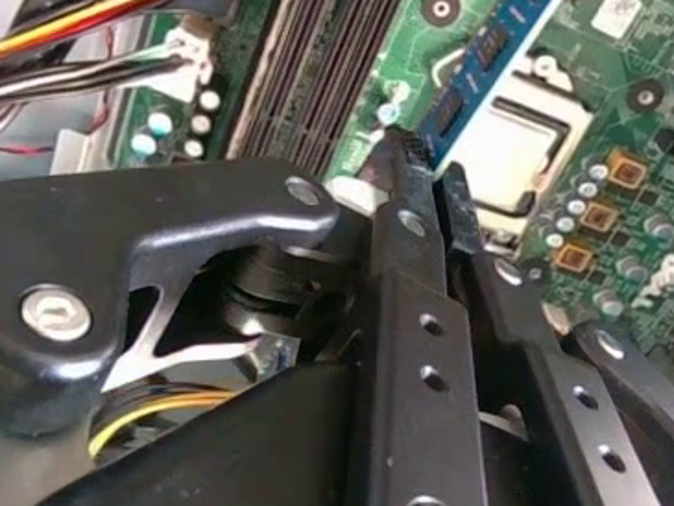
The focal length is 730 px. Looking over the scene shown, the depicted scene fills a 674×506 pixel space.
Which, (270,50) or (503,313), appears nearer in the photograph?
(503,313)

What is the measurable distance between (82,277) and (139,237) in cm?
1.2

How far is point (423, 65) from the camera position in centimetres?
23.3

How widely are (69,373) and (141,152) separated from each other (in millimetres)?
182

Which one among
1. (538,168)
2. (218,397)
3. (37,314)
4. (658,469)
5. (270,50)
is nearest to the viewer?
(37,314)

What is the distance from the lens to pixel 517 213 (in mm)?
256

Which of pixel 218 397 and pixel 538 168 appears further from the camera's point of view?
pixel 218 397

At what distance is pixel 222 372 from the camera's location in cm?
30.4

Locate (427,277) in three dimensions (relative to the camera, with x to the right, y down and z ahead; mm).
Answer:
(14, 4, 114)

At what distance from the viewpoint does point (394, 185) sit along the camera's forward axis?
14.3 centimetres

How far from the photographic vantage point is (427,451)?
77mm

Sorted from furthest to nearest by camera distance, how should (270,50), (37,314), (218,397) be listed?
(218,397) > (270,50) > (37,314)

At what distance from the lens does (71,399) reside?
0.073m

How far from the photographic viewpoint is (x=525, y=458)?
0.090 metres

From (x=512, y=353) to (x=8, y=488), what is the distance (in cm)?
6.4

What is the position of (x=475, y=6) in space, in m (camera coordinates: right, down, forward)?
(0.043, -0.077, 0.223)

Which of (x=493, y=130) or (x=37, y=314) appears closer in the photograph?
(x=37, y=314)

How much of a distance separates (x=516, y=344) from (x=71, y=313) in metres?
0.059

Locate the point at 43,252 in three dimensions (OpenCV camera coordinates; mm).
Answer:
(-32, 0, 81)

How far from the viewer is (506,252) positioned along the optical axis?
26.6 cm

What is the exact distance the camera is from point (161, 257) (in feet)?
0.307

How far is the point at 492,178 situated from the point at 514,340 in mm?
153

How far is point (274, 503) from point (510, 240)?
207 millimetres
